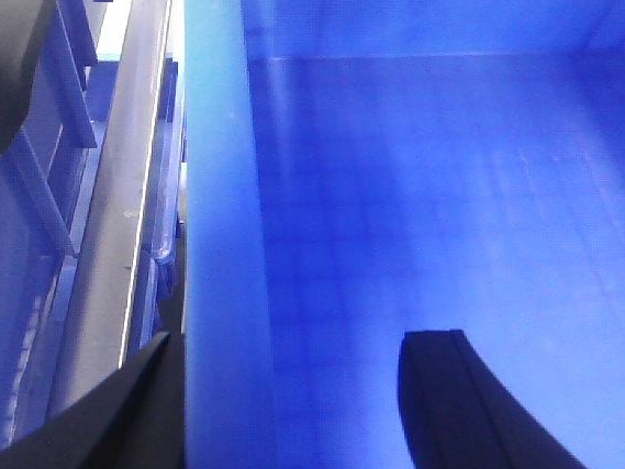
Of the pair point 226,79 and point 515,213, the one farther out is point 515,213.
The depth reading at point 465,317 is 27 centimeters.
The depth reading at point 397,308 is 27 centimeters.
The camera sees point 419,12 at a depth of 31 centimeters.
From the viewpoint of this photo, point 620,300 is 29 centimeters away.
